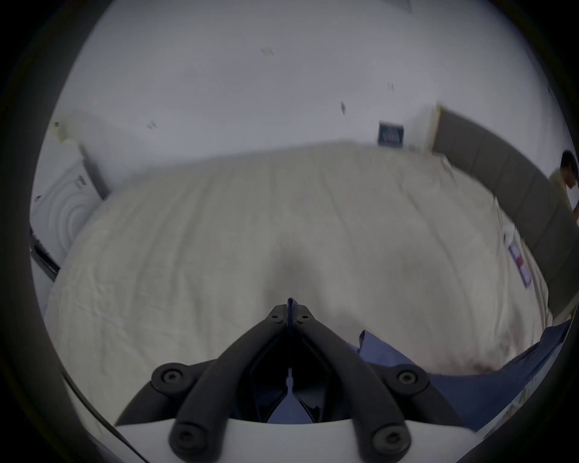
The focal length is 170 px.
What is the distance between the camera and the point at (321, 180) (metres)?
0.490
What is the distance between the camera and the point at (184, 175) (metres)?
0.612
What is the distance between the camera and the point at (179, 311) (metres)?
0.231
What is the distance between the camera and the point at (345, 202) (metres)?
0.409
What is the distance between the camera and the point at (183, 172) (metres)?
0.641
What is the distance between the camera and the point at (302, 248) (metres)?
0.319
